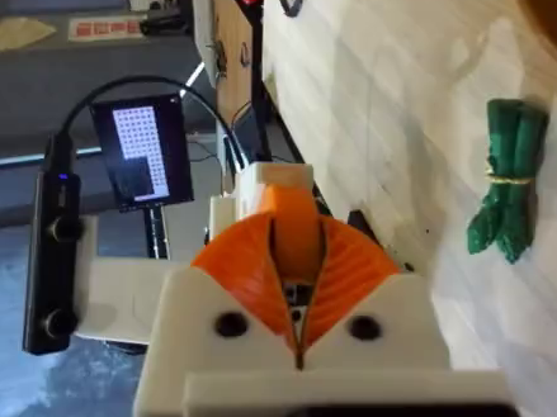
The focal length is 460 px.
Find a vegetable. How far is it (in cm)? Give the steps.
Location: (506, 178)
Edges: (497, 248), (521, 99)
Span in the image = √((521 − 497)² + (248 − 99)²) = 151 px
Physical span ≈ 9.1 cm
Depth = focal length × physical span / span in the image = 460 × 9.1 / 151 = 27.7 cm
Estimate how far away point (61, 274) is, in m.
0.314
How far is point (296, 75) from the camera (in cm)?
67.1
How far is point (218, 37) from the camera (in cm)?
173.8
